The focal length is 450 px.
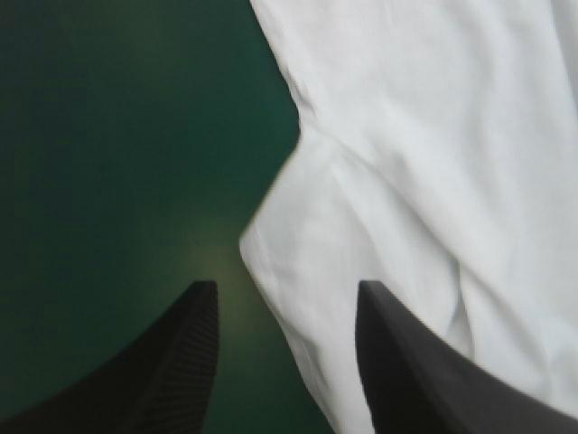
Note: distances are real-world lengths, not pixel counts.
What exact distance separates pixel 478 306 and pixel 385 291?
0.601ft

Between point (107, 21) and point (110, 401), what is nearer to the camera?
point (110, 401)

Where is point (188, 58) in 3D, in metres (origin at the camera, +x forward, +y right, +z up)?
(0.303, -0.066, 0.092)

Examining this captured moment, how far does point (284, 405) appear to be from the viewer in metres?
0.292

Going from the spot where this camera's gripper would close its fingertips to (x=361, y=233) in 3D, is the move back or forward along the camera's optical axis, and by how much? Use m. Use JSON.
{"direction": "forward", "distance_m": 0.157}

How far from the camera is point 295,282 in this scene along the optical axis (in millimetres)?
288

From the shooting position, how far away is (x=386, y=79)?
0.272 meters

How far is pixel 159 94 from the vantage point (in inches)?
12.11

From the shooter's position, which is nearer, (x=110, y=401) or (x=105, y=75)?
(x=110, y=401)

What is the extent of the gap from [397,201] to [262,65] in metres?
0.123

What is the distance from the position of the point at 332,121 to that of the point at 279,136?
36 millimetres

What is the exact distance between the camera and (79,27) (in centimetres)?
32.2

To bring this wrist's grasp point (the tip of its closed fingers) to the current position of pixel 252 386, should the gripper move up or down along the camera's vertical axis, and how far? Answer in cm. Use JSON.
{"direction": "down", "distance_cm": 9.5}

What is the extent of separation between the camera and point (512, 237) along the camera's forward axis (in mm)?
260

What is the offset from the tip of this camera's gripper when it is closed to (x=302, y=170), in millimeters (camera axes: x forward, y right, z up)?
(161, 10, 47)

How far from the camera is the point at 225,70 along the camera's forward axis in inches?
11.72

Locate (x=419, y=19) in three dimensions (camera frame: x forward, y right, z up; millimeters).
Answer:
(269, 80, 105)

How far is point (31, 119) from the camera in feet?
1.083

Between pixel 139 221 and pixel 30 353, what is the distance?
0.131m

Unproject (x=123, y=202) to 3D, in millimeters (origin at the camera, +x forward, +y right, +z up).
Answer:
(314, -113, -6)

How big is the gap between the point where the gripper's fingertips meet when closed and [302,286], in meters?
0.169

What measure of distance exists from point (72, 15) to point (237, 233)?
0.197 m

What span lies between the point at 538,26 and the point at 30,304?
0.380m

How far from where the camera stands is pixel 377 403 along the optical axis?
9.9 centimetres

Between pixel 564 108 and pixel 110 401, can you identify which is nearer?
pixel 110 401
